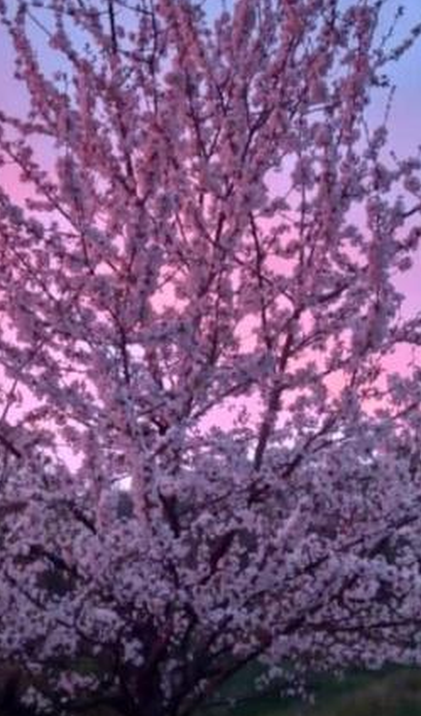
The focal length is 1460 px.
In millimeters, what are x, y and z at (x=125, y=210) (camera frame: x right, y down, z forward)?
(-531, -919, 9228)

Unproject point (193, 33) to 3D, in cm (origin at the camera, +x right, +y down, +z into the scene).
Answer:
(-11, -213, 978)

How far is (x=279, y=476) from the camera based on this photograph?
945 centimetres

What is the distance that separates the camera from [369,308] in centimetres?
938

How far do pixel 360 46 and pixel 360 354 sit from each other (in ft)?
6.92

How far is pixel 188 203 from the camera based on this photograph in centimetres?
971

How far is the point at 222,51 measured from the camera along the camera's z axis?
1005cm

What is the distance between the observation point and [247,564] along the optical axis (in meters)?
9.82

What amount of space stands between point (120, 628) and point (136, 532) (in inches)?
40.9

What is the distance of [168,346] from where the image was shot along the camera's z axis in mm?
9429

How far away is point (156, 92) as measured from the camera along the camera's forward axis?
985 cm

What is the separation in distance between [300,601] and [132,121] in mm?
3378

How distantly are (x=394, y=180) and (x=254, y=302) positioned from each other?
4.21 ft

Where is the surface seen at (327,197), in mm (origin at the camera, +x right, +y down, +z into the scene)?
(754, -1036, 9587)

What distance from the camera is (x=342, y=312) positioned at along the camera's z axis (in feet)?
32.4

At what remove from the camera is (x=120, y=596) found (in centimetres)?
930

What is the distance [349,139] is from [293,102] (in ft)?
1.48

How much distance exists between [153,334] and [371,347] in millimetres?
1684
